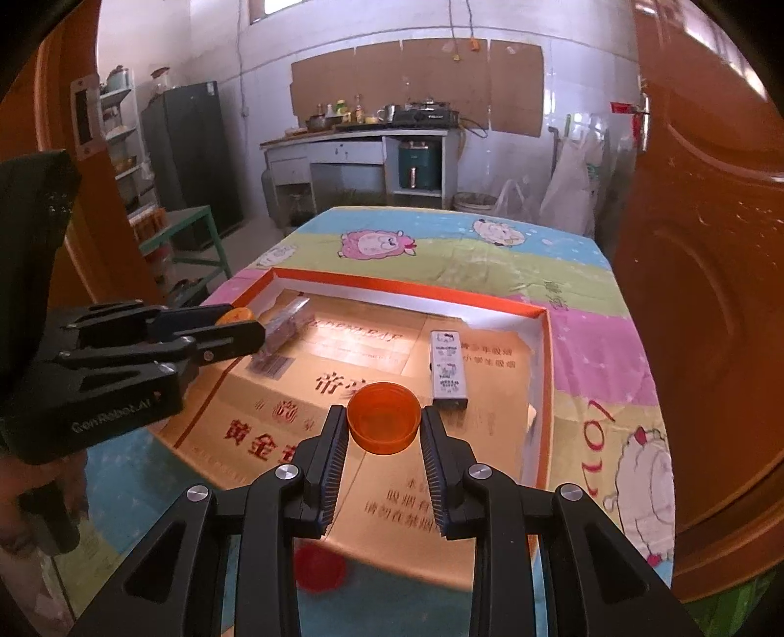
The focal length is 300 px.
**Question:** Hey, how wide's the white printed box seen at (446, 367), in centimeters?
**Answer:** The white printed box seen at (446, 367): about 2.4 cm.

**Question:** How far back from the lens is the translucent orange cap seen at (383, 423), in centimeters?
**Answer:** Close to 12.0 cm.

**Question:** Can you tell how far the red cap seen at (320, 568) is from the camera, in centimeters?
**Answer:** I'd estimate 12.9 cm.

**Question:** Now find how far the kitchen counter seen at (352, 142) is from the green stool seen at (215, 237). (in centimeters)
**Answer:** About 91.0 cm, straight-line.

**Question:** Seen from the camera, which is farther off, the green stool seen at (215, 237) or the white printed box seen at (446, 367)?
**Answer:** I think the green stool.

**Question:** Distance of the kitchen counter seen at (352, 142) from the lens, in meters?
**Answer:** Close to 1.404 m.

